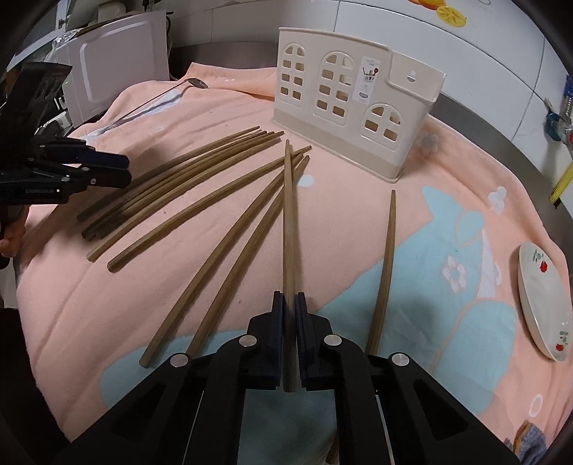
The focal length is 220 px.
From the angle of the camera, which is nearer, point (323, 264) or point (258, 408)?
point (258, 408)

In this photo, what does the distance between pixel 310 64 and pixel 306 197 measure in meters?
0.155

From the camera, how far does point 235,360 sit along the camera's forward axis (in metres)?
0.063

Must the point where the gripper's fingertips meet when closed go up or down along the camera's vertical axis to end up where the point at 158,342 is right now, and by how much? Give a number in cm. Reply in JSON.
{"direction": "down", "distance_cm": 2.2}

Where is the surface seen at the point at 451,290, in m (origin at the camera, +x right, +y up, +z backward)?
(0.142, -0.041, -0.147)

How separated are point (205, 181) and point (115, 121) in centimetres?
32.1

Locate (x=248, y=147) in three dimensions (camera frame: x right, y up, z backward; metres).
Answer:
(-0.042, 0.107, -0.227)

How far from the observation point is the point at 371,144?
205 millimetres

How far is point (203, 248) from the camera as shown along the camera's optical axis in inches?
5.81

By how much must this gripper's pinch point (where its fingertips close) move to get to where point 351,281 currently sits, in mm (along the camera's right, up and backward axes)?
(44, 10, -16)

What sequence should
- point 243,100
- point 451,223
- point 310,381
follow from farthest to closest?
point 243,100, point 451,223, point 310,381

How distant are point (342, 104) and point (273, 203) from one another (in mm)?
135

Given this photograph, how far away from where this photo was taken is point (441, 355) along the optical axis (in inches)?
4.47

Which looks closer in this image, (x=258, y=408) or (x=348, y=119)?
(x=258, y=408)

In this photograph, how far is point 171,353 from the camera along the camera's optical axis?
103 mm

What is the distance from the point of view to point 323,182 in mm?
205

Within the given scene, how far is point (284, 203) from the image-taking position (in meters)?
0.178

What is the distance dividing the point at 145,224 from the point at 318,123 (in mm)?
211

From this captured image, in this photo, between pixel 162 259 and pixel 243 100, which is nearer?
pixel 162 259

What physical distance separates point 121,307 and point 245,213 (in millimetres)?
116

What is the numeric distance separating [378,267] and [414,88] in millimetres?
206

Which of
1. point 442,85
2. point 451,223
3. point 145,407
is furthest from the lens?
point 451,223

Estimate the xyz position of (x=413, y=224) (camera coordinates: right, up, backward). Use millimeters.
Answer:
(123, 18, -187)

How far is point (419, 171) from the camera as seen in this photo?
0.822ft

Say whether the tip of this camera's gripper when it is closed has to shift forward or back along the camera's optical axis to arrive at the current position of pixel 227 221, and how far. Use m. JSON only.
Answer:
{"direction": "forward", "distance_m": 0.035}

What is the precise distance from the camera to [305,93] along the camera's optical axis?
21.3 cm

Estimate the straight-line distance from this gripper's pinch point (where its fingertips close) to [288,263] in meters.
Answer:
0.029
